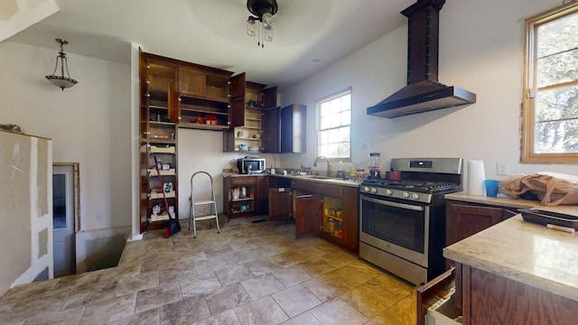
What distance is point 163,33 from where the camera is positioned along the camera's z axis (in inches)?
114

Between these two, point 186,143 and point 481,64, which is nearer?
point 481,64

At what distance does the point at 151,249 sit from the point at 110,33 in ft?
9.64

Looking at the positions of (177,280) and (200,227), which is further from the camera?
(200,227)

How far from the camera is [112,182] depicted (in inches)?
149

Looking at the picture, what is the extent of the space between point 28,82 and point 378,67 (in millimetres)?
5187

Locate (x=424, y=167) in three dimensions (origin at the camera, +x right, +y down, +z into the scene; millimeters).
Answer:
(1554, 57, 2500)

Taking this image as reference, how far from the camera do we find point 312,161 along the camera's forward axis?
437cm

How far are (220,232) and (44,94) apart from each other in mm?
3473

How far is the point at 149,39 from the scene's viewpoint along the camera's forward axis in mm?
3033

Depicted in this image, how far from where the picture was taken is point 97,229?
12.0ft

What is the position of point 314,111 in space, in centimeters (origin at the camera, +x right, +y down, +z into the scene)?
(51, -101, 429)

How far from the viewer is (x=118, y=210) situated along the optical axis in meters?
3.83

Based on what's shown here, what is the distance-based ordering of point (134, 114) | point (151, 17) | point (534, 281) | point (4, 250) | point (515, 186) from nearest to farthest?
point (534, 281), point (515, 186), point (4, 250), point (151, 17), point (134, 114)

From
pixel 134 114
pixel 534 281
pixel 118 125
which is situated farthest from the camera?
pixel 118 125

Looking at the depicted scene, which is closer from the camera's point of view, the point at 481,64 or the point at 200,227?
the point at 481,64

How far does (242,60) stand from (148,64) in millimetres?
1511

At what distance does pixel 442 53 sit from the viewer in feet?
7.78

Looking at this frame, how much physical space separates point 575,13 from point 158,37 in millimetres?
4243

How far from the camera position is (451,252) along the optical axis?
713 millimetres

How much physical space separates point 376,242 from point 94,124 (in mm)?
4689

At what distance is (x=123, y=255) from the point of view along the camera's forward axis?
270 centimetres

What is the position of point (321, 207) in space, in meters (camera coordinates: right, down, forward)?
(0.48, 0.65, 3.17)
